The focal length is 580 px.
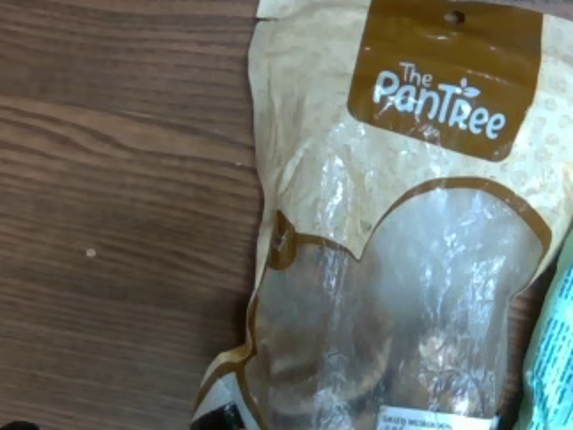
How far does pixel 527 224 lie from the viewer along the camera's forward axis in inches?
8.96

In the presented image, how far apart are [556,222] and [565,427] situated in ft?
0.275

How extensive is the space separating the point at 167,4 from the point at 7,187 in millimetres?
104

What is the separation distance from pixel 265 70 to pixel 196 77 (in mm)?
37

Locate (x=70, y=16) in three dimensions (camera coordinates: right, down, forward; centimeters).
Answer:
(-8.8, -8.1, 24.9)

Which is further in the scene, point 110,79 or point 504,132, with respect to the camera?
point 110,79

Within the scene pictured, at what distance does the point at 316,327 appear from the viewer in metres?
0.215

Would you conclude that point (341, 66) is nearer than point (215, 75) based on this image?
Yes

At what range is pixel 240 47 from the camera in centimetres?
24.6

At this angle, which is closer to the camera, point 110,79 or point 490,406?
point 490,406

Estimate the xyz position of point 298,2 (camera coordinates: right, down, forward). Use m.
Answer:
(0.005, -0.084, 0.234)

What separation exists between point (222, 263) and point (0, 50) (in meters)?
0.127

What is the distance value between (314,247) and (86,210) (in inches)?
4.22

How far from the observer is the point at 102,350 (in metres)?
0.263

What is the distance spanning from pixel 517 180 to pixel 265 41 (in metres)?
0.113

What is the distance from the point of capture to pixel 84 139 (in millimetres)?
254

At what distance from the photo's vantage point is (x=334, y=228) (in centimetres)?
21.3

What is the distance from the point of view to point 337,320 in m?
0.214

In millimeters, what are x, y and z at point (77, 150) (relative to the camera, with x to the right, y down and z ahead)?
(-89, -27, 255)

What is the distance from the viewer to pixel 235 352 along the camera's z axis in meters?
0.237

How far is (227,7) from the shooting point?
0.802 feet
